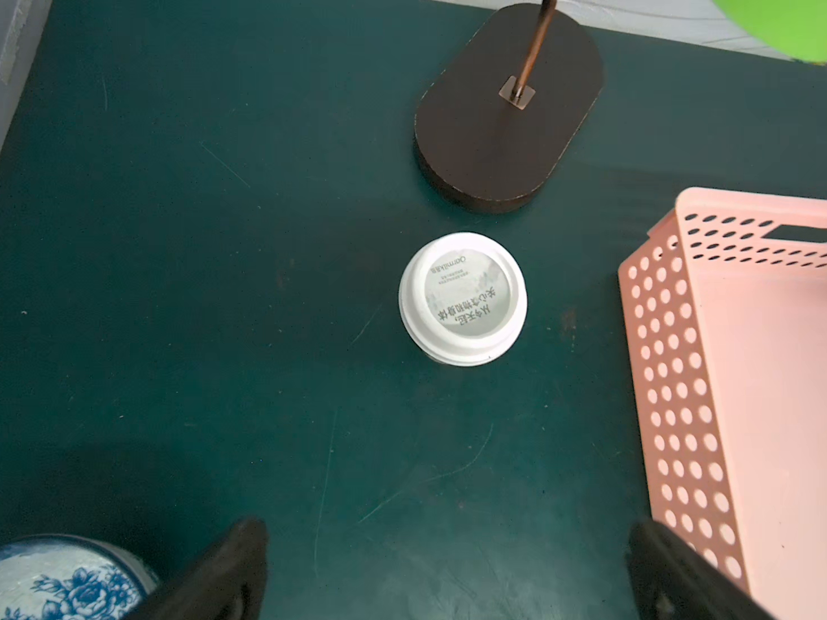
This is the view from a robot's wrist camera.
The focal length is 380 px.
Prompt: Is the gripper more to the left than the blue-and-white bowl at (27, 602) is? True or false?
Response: False.

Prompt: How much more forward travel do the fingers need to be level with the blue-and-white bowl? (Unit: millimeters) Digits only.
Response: 47

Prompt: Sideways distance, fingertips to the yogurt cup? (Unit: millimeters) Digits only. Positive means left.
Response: -7

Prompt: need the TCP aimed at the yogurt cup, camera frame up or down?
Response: up

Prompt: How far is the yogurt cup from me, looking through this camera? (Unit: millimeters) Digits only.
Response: 210

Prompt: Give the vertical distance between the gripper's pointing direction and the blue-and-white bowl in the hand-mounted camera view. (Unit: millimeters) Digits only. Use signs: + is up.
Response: -111

